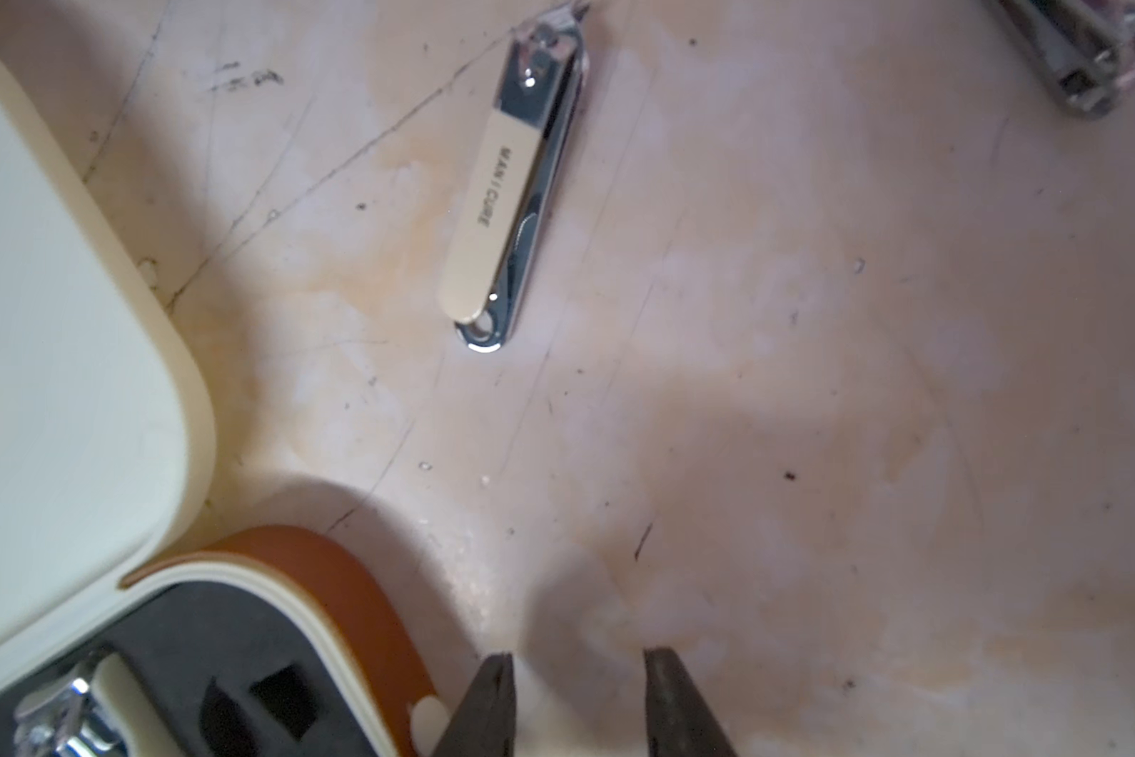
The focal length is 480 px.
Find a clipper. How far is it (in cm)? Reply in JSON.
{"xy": [517, 193], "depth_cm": 9.7}
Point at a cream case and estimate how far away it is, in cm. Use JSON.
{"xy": [17, 333], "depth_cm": 10.6}
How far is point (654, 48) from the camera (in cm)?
9.7
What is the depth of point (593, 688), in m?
0.109
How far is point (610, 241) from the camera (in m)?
0.100
